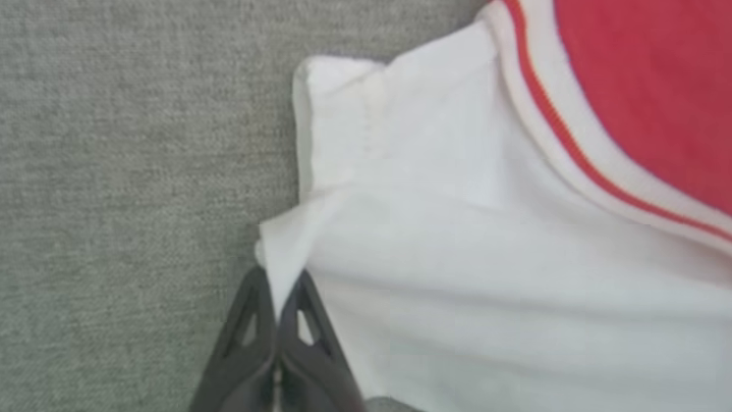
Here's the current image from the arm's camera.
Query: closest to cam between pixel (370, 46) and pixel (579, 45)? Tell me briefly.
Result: Pixel (370, 46).
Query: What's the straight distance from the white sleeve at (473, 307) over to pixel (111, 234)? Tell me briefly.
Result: Straight line: 8.5 cm.
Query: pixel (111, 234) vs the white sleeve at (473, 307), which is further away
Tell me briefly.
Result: The white sleeve at (473, 307) is the more distant one.
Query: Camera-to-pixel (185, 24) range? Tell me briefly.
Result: I'd estimate 10.1 cm.
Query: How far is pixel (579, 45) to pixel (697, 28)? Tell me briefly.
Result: Best guess: 4.4 cm.
